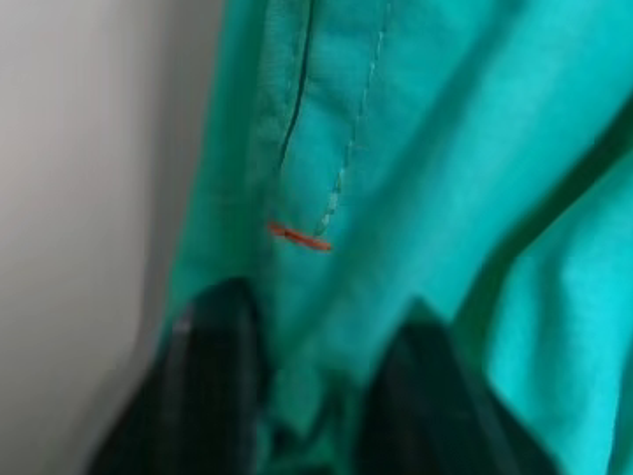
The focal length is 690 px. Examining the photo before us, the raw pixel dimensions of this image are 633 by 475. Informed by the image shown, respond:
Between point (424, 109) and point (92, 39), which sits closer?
point (424, 109)

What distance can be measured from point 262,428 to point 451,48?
49mm

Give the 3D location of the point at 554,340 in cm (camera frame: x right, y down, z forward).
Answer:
(3.4, 1.5, 10.1)

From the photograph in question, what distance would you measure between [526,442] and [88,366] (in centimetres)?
6.7

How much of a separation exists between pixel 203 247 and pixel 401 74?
31mm

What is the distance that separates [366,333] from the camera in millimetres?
78

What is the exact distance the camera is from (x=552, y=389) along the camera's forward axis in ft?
0.331

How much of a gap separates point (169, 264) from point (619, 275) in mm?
68

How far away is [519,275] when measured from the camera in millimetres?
100

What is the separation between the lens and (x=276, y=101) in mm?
81

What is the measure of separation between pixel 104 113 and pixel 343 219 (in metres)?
0.063

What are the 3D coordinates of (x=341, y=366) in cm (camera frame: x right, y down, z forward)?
(0.3, 1.4, 7.7)

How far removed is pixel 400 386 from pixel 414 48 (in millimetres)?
38

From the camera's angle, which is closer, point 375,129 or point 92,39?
point 375,129

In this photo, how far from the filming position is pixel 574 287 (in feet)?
0.333

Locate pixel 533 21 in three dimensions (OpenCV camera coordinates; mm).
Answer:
(26, -26, 85)

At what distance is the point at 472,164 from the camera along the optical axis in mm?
84

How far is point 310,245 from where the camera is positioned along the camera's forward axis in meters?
0.079

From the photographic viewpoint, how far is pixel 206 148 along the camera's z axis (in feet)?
0.290

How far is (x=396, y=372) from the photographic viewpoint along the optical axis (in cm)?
7.3
